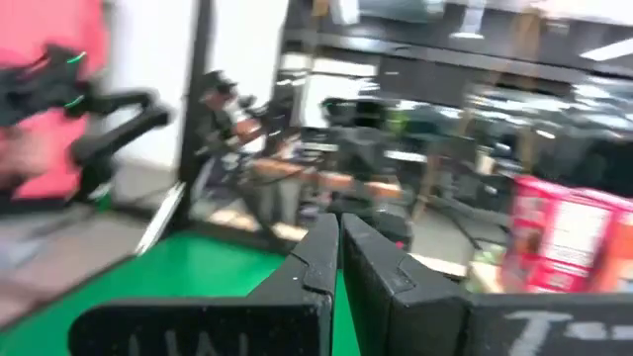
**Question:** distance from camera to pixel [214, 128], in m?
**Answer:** 0.676 m

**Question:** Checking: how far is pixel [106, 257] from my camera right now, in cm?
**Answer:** 56.2 cm

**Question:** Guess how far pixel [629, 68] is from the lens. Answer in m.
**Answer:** 2.804 m

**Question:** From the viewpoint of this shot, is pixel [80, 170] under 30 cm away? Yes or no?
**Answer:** No

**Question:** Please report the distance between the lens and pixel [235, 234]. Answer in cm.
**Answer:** 71.9 cm

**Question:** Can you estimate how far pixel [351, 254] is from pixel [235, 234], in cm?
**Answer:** 66.6 cm

